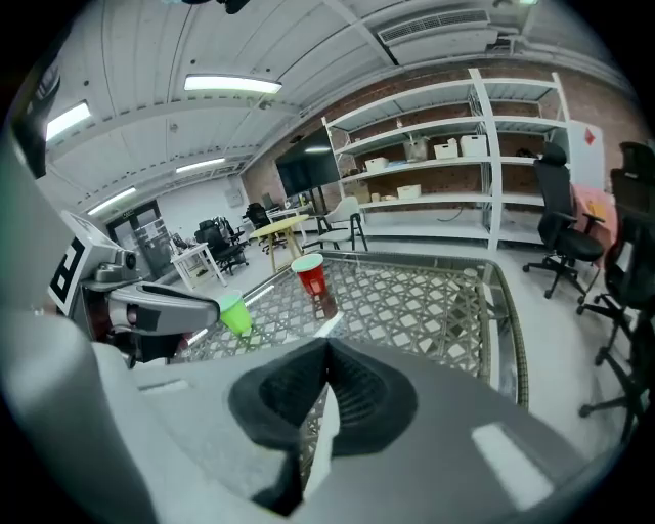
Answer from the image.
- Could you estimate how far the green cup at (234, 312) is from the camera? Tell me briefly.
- 0.27 meters, roughly.
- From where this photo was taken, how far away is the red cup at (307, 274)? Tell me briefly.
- Depth: 0.33 meters.
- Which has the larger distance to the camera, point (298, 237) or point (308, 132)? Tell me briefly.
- point (298, 237)
